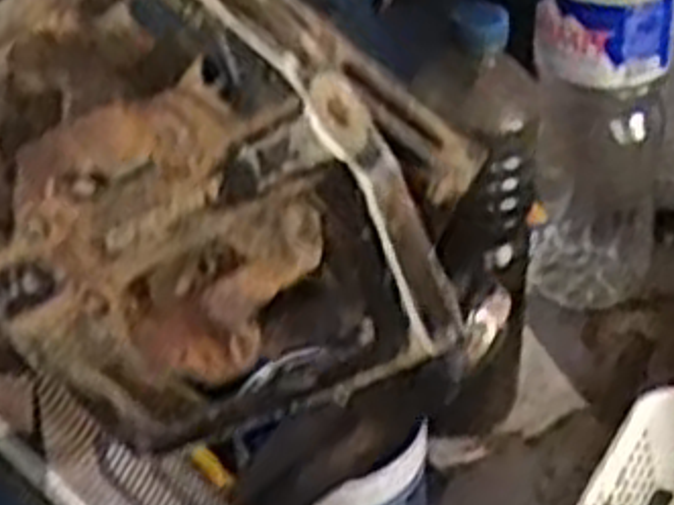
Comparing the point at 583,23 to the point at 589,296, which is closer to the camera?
the point at 583,23

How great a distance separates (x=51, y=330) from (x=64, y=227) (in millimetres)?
26

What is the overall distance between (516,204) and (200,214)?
0.529 m

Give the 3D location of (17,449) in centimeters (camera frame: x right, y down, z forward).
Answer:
(-6.6, 4.1, 29.8)

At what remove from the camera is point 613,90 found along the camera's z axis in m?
0.827

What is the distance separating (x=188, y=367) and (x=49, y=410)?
53 millimetres

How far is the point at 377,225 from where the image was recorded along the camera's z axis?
241mm

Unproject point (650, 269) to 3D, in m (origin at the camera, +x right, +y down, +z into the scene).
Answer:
(0.229, 0.013, 0.985)

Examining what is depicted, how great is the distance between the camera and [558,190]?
93.9cm

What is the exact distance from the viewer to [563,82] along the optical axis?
838 mm

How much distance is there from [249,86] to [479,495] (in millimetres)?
607

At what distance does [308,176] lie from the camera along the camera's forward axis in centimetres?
23.8

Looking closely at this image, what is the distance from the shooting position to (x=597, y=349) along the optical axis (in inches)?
36.15

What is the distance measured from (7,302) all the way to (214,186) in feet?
0.195

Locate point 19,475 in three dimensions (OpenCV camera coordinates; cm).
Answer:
(-6.6, 4.7, 29.9)

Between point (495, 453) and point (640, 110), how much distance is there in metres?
0.232

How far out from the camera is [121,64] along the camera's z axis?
28.0 centimetres

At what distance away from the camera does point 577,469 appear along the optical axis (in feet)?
2.728

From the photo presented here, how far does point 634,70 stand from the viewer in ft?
2.657
